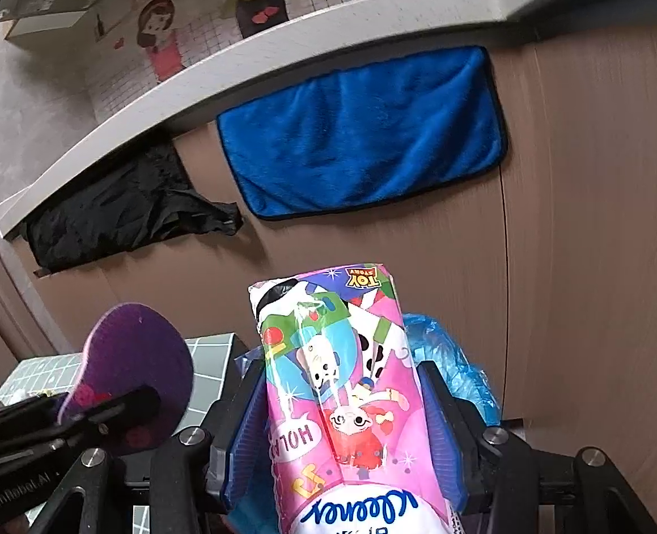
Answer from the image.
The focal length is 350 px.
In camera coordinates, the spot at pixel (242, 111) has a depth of 0.416 meters.
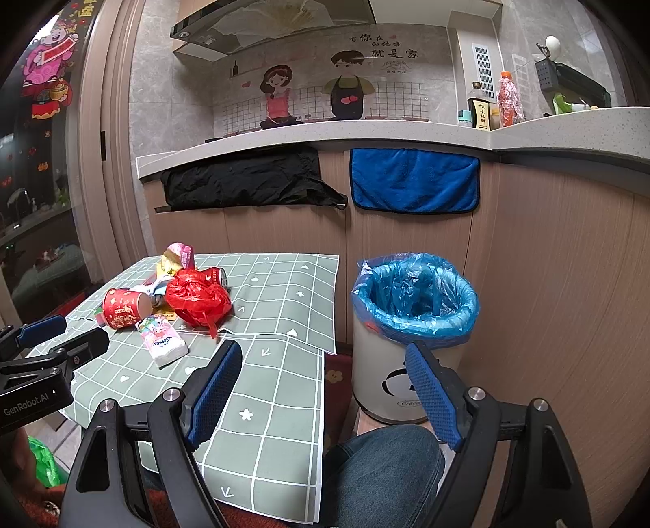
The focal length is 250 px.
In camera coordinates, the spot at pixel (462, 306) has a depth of 0.373 meters.
